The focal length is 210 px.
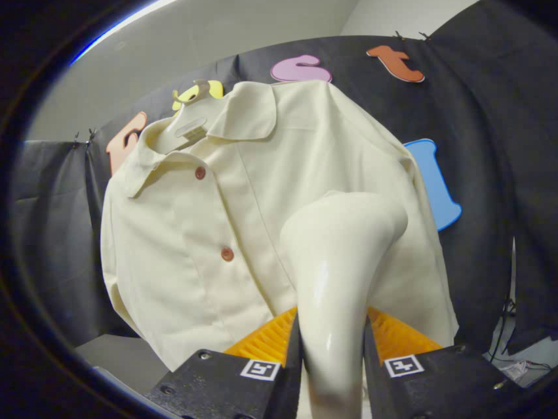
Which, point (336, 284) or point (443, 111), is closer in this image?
point (336, 284)

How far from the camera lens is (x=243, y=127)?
212 mm

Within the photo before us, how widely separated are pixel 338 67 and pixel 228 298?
2.537ft

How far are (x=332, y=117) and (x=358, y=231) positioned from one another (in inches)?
6.55

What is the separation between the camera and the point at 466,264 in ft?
1.409

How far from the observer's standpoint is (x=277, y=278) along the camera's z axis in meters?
0.182

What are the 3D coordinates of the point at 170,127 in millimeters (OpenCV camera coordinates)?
(-152, -122, 240)

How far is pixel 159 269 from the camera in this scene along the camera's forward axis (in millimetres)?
197

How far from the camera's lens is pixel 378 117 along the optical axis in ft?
1.711

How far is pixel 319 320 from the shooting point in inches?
3.90

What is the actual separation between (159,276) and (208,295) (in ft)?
0.210

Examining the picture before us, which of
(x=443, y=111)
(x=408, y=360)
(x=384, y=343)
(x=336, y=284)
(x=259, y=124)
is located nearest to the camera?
(x=408, y=360)

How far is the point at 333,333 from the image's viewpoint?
0.302ft

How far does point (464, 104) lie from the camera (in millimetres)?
449

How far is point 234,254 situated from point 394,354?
15.1cm

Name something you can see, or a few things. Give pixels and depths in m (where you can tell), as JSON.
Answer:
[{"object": "hanger", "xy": [192, 119]}, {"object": "cream shirt", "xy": [224, 188], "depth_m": 0.197}, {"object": "garment steamer", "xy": [336, 267], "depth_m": 0.110}]

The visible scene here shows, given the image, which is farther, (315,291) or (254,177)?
(254,177)

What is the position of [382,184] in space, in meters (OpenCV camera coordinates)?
(0.100, -0.029, 0.191)
